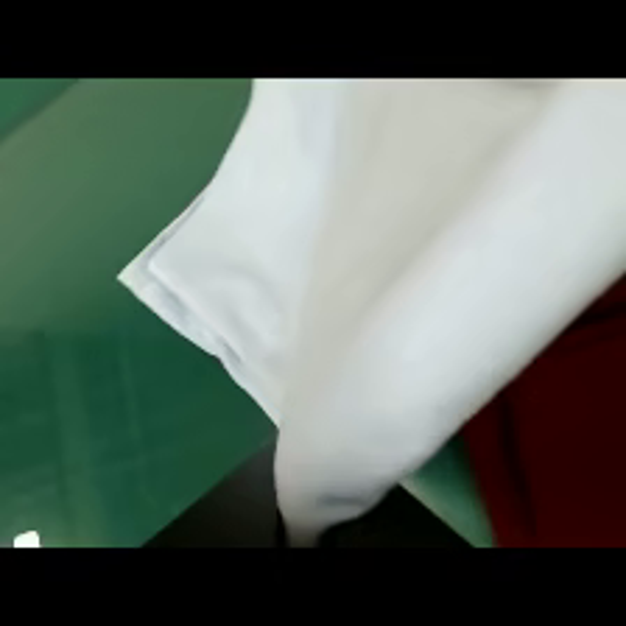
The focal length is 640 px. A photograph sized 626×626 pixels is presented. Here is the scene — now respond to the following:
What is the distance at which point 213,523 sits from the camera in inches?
4.42

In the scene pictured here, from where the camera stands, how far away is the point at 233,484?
132mm

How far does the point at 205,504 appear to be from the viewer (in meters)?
0.121
